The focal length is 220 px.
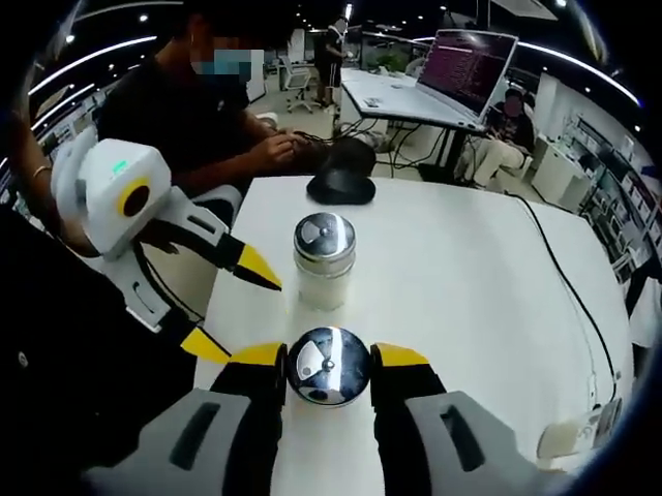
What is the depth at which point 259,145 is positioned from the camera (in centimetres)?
43.5

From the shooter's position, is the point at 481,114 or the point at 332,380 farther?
the point at 481,114

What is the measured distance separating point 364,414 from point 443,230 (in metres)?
0.256

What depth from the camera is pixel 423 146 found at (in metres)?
1.793

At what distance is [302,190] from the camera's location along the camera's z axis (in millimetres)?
331

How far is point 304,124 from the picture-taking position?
2536mm

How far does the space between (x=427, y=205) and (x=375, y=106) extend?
0.192 m

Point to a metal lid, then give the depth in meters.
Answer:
(324,236), 0.152 meters

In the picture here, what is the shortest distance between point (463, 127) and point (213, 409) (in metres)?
0.482

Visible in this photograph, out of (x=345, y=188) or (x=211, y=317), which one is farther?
(x=345, y=188)

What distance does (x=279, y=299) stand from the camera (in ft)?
0.700

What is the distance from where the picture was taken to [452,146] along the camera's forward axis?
52.0 centimetres

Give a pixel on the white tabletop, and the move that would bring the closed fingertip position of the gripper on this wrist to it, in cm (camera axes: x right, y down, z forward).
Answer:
(487, 300), offset (18.6, 1.1, 8.3)

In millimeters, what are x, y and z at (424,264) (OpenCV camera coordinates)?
(116, 21, 245)

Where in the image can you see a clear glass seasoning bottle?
[329, 365]

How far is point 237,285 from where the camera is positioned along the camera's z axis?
22.1 centimetres

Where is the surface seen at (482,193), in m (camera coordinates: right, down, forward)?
(0.319, -0.110, 0.359)

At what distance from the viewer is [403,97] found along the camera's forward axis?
1.272 ft

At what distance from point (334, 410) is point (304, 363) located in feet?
0.294

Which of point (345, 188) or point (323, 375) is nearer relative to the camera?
point (323, 375)
